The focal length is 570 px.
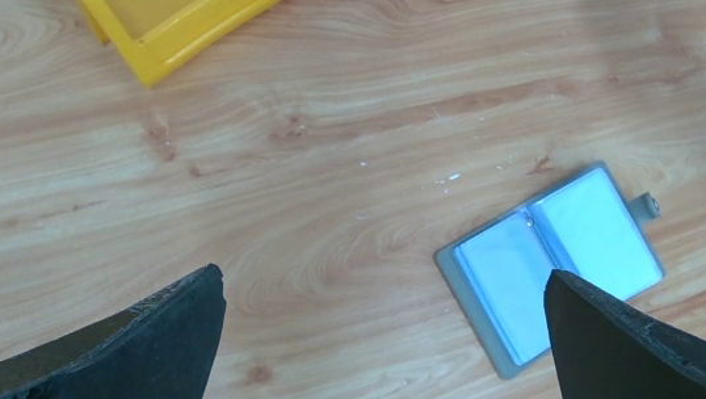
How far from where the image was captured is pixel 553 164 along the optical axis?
0.444 m

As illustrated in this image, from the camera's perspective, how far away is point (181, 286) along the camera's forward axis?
0.419ft

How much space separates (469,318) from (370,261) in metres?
0.082

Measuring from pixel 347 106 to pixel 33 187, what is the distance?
0.214m

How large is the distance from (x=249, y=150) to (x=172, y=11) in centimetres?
11.5

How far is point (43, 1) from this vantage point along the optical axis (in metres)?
0.400

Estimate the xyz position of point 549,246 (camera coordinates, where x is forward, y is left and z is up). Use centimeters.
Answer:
(41.3, -14.6, -3.5)

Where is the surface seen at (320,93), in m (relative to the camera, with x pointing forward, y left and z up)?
(0.422, 0.023, 0.077)

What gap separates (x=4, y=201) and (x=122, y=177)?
2.76 inches

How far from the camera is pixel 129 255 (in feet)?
1.220

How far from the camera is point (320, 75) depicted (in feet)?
1.395

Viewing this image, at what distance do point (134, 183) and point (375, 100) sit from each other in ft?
0.587

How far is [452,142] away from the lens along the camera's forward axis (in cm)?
43.2

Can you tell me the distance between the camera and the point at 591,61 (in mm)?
474

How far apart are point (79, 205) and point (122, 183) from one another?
0.029 metres

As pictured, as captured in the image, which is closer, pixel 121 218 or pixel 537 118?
pixel 121 218

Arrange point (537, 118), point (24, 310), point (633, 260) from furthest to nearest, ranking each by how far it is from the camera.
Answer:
1. point (537, 118)
2. point (633, 260)
3. point (24, 310)

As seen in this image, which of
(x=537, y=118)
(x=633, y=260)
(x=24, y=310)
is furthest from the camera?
(x=537, y=118)

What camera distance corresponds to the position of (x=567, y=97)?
46.1 cm

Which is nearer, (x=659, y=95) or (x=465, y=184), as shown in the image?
(x=465, y=184)

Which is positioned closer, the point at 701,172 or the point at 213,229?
the point at 213,229

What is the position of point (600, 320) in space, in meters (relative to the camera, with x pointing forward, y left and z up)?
(0.109, -0.049, -0.024)

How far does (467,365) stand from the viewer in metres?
0.394
